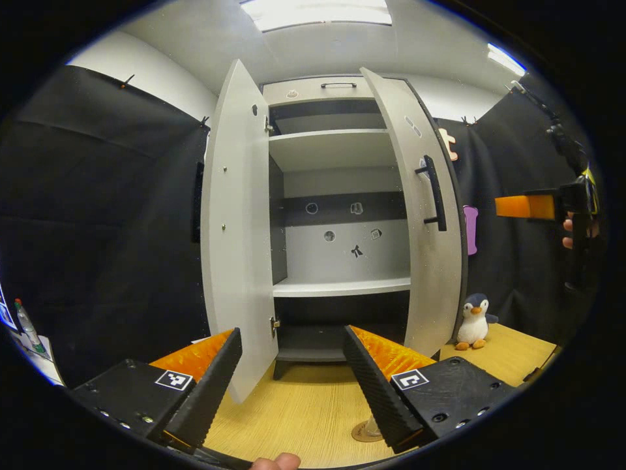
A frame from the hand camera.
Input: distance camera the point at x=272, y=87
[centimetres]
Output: The depth is 51.1 cm.
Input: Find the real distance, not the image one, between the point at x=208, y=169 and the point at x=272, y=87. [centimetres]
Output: approx 53.1 cm
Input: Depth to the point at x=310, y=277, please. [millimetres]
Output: Depth: 706 mm.
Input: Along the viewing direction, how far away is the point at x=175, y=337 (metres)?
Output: That's 0.679 m.
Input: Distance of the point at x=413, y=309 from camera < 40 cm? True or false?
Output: True
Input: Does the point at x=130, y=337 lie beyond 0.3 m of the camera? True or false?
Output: True
